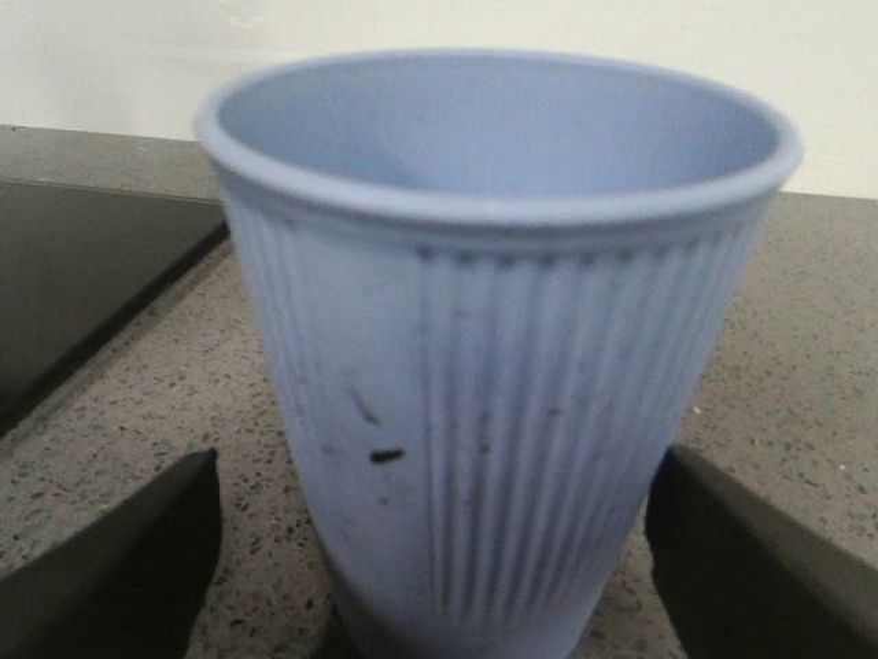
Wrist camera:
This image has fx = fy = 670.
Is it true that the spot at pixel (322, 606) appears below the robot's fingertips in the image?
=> yes
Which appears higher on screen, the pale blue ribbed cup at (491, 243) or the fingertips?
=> the pale blue ribbed cup at (491, 243)
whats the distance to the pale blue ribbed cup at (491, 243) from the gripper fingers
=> approx. 71 mm
